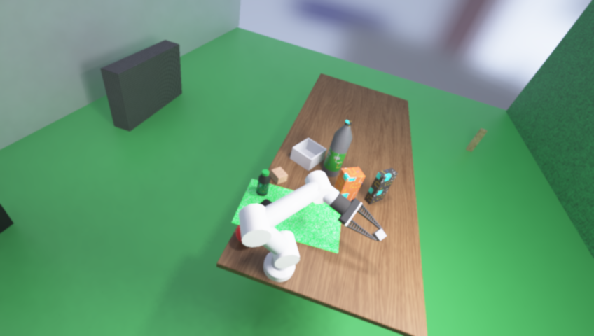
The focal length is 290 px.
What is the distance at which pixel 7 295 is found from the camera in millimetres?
1537

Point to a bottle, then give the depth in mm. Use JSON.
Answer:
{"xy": [337, 150], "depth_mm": 1392}

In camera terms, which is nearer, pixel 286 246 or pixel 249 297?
pixel 286 246

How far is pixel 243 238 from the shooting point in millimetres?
805

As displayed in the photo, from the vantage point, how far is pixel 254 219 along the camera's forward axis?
818 mm

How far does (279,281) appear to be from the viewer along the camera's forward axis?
1.018 metres

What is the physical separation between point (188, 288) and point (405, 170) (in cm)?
146.2

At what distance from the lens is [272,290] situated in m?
1.845

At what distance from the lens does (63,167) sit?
222.0 cm

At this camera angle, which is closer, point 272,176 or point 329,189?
point 329,189

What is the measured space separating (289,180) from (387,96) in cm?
142.5

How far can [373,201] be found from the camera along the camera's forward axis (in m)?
1.405

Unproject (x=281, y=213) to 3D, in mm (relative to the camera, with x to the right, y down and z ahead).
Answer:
(-46, 141, 897)

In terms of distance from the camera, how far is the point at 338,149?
1388 mm

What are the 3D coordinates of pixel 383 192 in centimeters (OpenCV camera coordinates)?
(41.4, 11.6, 140.0)

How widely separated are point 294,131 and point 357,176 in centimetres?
59.5

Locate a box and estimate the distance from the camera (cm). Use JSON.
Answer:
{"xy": [380, 185], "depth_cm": 133.1}

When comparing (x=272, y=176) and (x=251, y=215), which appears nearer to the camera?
(x=251, y=215)

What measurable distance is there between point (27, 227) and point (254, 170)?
1568 millimetres
